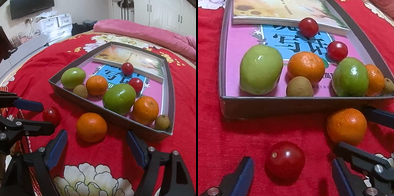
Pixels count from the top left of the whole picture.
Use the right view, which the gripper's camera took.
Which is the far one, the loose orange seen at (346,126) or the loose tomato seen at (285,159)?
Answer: the loose orange
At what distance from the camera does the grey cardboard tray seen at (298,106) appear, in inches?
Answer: approximately 5.5 inches
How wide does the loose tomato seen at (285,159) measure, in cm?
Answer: approximately 3.0 centimeters
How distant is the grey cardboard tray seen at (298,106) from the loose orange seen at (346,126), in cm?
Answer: approximately 4.9 centimeters
